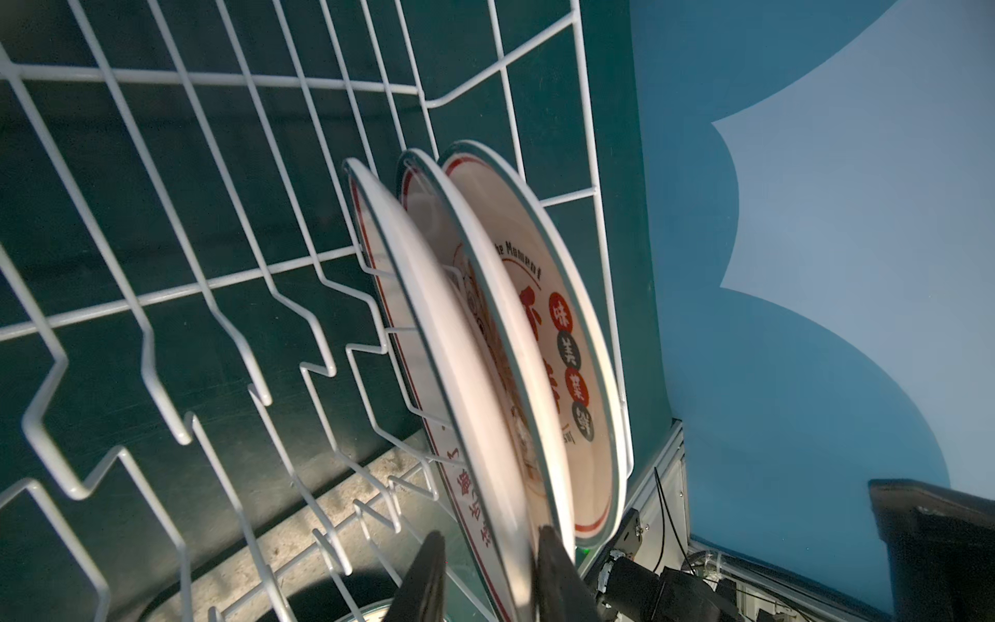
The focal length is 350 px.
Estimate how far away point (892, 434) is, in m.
0.472
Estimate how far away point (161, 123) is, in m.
0.154
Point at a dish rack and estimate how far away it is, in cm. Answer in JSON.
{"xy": [202, 122], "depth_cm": 16.1}
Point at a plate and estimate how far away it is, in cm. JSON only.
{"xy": [534, 253], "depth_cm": 12.2}
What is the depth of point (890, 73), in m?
0.355
